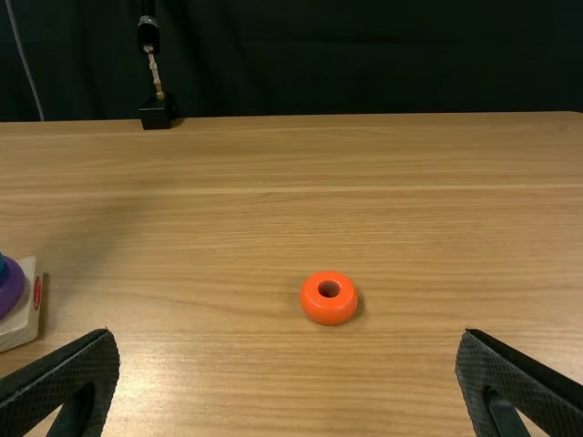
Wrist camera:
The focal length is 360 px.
1. Say how far the spot at column 469, row 121 is from the spot at column 23, row 87. (Unit: cm)
82.3 centimetres
2. I'm wondering how far the spot at column 302, row 352 is from the spot at column 163, row 336. (Unit: cm)
10.5 centimetres
3. With the spot at column 302, row 352 as zero, what's the depth of the spot at column 470, row 156 in cm?
22.0 centimetres
4. With the spot at column 469, row 121 as zero, what's the depth of the spot at column 23, row 87 in cm?
12.7 centimetres
5. Depth reading at the spot at column 280, row 338 in cm?
25.9 centimetres
6. What distance separates the spot at column 121, row 316 from the camera in cm?
28.0 centimetres
7. What's the camera depth reading for the spot at column 163, row 336 in cm?
26.3 centimetres
